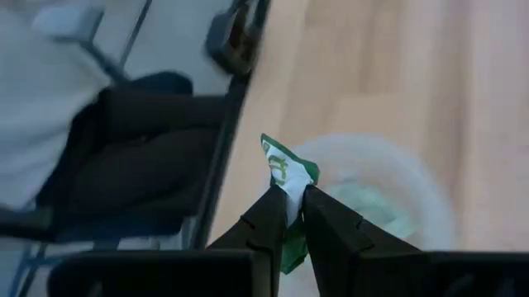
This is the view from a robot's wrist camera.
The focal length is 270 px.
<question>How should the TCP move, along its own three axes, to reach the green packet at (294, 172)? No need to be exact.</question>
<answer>0 cm to the right, 1 cm up and 0 cm forward.</answer>
